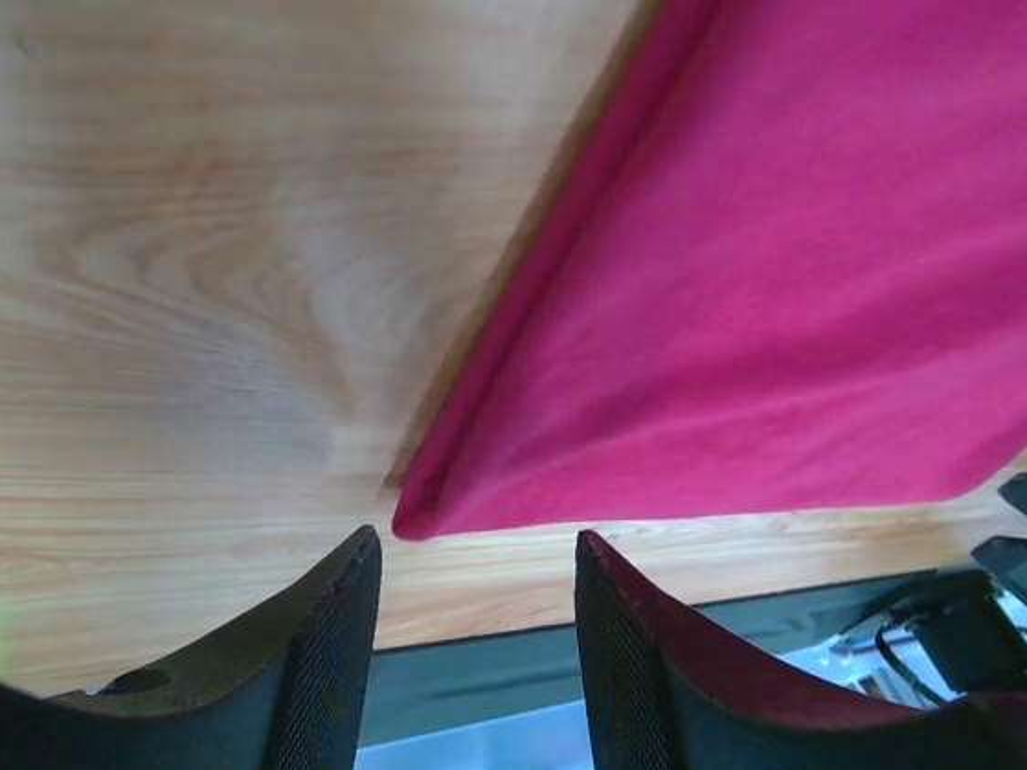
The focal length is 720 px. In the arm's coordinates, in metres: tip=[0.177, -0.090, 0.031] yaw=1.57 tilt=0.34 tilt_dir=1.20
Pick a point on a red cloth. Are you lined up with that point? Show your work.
Red cloth: at (781, 298)
Going straight down, the gripper lands at: (458, 496)
Gap right in the image: about 0.068 m
Gap up in the image: about 0.035 m
Image right, in the arm's axes = (cos(yaw), sin(yaw)) = (cos(1.57), sin(1.57)) = (0.001, 1.000)
Image up, in the arm's axes = (-sin(yaw), cos(yaw)) = (-1.000, 0.001)
Move = gap right * image right + gap up * image up = 0.068 * (0.001, 1.000) + 0.035 * (-1.000, 0.001) = (-0.035, 0.068) m
New position = tip + move = (0.177, -0.090) + (-0.035, 0.068) = (0.142, -0.022) m
Distance to move = sqrt((-0.035)^2 + 0.068^2) = 0.076 m
Lined up (within 0.02 m)? 0.076 >= 0.02, so no
